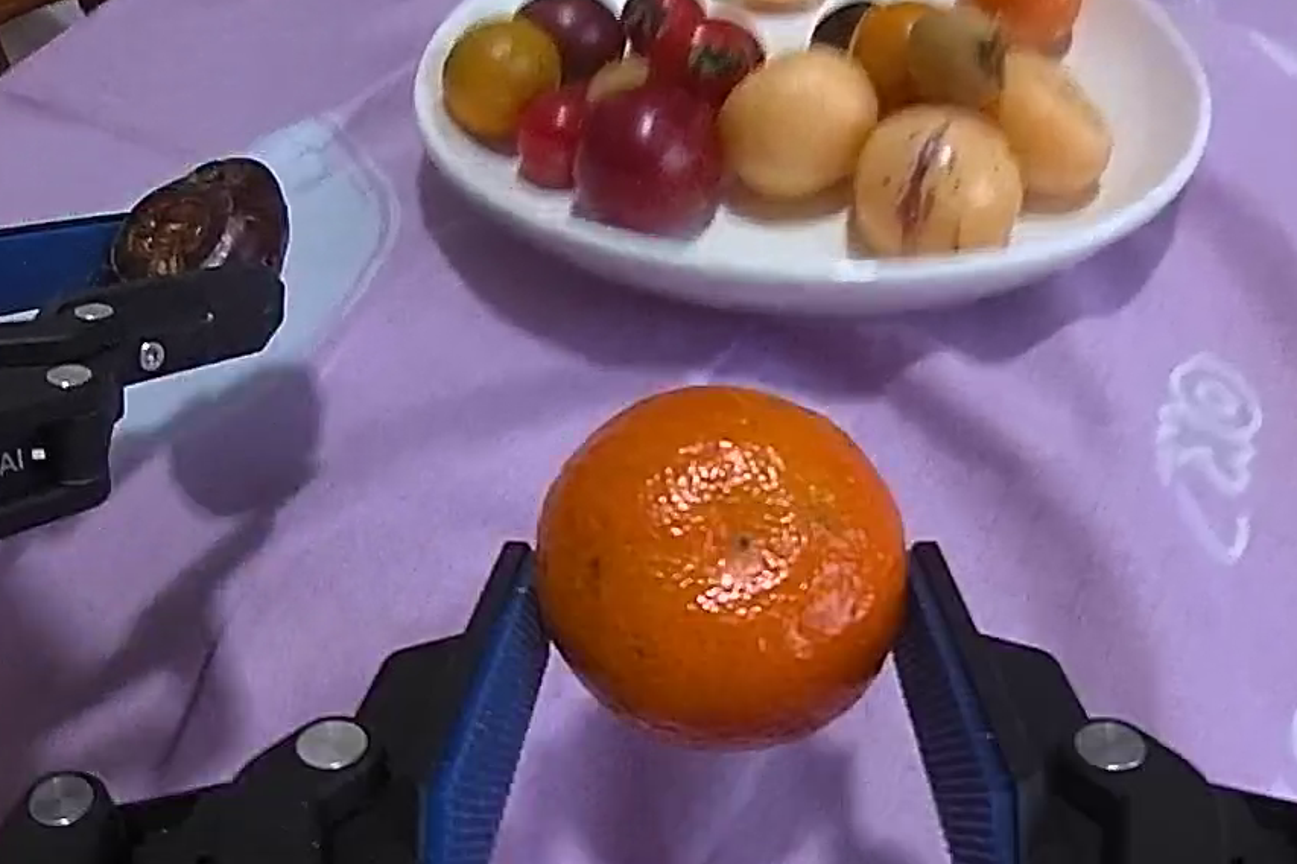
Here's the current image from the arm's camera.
Prompt: Reading the picture as a north-up map, is the pale round fruit near [794, 128] further south than the orange fruit near [718, 540]?
Response: no

Prompt: To make 'the orange fruit near [718, 540] is ___ the camera than the red fruit near [651, 155]' true, which would you put in the blank, farther from or closer to?
Response: closer to

